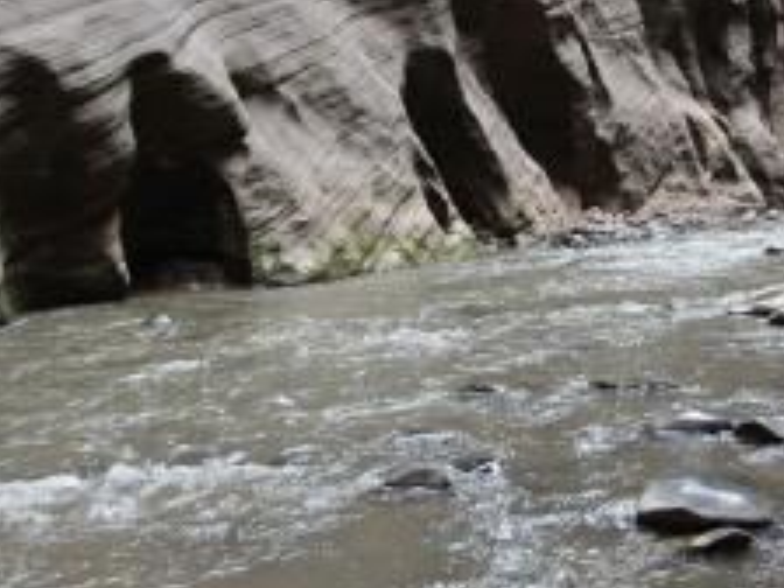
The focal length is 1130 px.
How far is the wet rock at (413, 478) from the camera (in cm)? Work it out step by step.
Edges: (382, 481), (454, 481)
Physical span ≈ 21.6 cm
Apparent span = 454 − 382 = 72 px
Distance = focal length × physical span ÷ apparent span = 1130 × 21.6 ÷ 72 = 339.0 cm
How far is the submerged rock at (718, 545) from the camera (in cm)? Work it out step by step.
Edges: (682, 546), (756, 539)
Physical span ≈ 18.0 cm
Apparent span = √((756 − 682)² + (546 − 539)²) = 74 px
Distance = focal length × physical span ÷ apparent span = 1130 × 18.0 ÷ 74 = 274.9 cm
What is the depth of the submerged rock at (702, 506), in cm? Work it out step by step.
Edges: (633, 515), (768, 506)
Physical span ≈ 35.1 cm
Apparent span = √((768 − 633)² + (515 − 506)²) = 135 px
Distance = focal length × physical span ÷ apparent span = 1130 × 35.1 ÷ 135 = 293.8 cm
